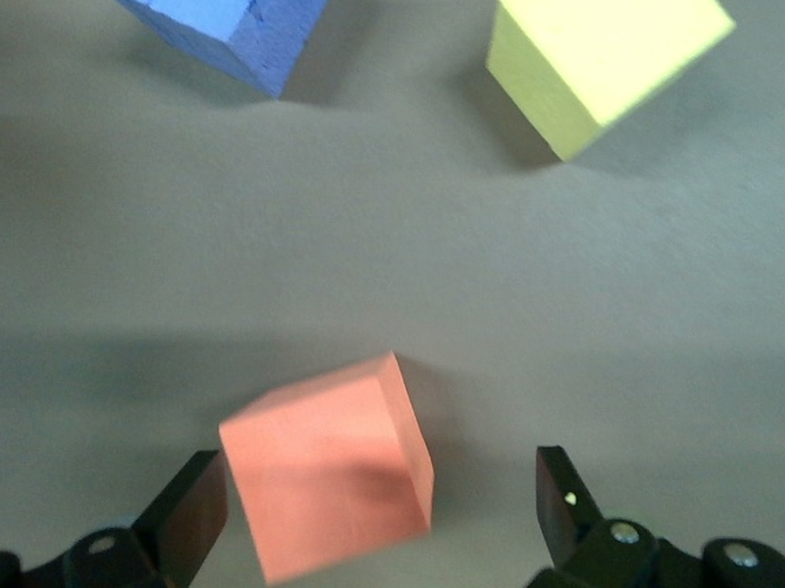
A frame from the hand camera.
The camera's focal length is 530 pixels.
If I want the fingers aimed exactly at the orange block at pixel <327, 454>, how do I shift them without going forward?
21 millimetres left and 11 millimetres down

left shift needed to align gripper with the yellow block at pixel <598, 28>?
Nope

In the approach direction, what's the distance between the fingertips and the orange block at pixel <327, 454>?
About 22 millimetres

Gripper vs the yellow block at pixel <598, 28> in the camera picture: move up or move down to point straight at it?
Up

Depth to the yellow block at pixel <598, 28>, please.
About 184 millimetres

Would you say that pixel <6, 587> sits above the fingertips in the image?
Nope

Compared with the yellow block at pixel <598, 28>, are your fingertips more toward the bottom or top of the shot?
Bottom

